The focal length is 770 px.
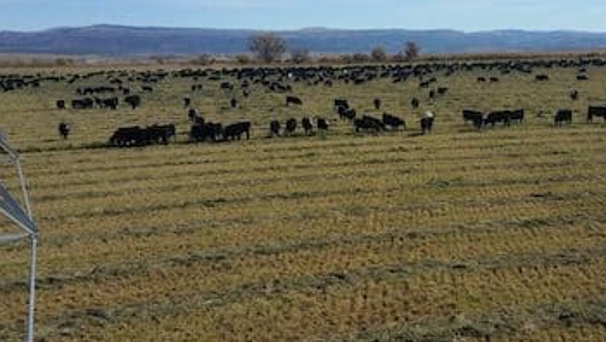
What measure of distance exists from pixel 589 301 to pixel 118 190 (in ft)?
53.0

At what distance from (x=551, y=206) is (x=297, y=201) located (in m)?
7.31

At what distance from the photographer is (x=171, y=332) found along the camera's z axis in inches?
539

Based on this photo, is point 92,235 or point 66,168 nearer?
point 92,235

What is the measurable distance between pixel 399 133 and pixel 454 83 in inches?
1245

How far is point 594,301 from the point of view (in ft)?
45.2

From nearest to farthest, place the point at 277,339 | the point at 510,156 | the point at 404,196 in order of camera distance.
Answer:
the point at 277,339, the point at 404,196, the point at 510,156

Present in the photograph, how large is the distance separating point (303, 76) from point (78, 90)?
23.0m

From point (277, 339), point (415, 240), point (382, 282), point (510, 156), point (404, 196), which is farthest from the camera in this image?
point (510, 156)

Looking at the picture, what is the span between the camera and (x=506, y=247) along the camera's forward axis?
1722 cm

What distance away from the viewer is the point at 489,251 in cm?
1703

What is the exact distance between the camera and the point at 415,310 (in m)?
14.0

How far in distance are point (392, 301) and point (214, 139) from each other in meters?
22.8

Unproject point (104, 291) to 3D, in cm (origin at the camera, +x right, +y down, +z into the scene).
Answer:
(-389, 235, 1581)

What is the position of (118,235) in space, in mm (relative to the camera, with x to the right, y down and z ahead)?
(-4606, 1606, 19963)

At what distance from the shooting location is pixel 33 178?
27.7 m

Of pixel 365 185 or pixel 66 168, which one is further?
pixel 66 168

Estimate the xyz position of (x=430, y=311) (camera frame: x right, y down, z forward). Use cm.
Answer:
(230, 253, 1384)

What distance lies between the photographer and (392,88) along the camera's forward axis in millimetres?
62636

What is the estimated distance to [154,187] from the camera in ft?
84.6

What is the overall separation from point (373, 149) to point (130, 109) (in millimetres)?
23845

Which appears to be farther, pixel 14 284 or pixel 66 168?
pixel 66 168

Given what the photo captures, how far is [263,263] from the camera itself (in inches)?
673
